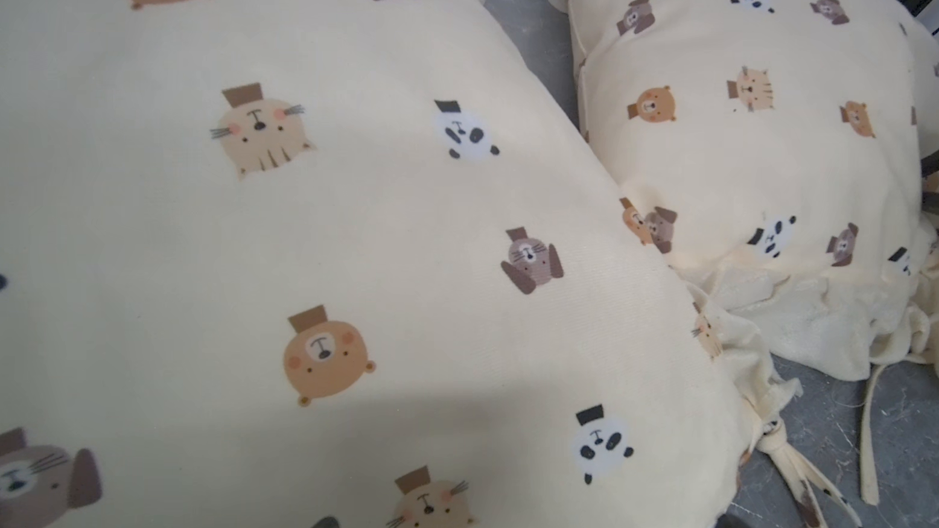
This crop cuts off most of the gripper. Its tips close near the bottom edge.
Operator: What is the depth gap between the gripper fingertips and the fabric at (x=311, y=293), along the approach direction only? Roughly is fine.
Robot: ~0.07 m
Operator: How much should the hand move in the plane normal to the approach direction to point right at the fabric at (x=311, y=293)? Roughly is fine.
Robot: 0.08 m to the left; 0.02 m up
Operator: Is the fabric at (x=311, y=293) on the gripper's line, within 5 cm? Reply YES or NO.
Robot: NO
